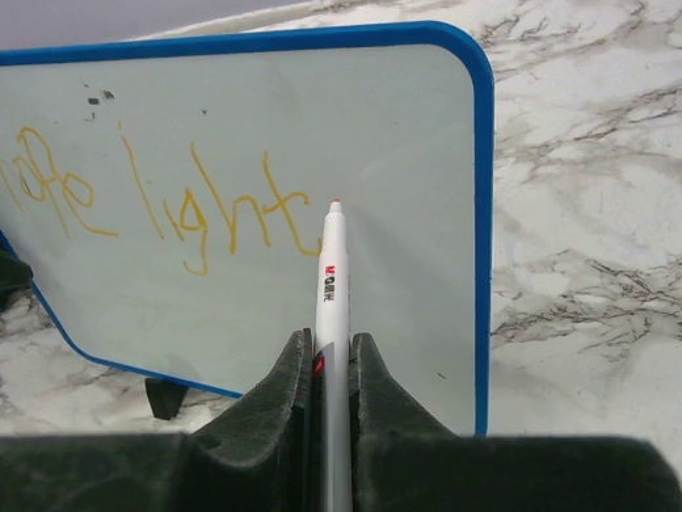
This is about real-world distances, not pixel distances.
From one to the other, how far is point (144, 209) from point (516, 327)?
0.737 ft

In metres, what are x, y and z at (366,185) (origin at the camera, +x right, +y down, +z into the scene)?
(0.010, -0.026, 0.196)

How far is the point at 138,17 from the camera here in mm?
643

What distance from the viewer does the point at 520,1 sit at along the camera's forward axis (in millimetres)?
485

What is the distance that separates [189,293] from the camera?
284 mm

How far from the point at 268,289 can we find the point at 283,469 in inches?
7.48

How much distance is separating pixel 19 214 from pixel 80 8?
0.449 meters

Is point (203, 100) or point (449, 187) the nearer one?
point (449, 187)

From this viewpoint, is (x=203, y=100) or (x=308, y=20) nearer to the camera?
(x=203, y=100)

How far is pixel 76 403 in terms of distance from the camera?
382 millimetres

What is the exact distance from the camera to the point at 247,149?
209 mm

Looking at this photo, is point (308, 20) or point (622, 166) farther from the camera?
point (308, 20)

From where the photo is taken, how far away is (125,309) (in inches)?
12.52

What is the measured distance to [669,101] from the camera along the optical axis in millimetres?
375

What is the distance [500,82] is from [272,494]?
437 millimetres

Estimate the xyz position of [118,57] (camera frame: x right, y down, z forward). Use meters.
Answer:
(-0.088, -0.078, 0.208)

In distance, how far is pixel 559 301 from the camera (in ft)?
1.040
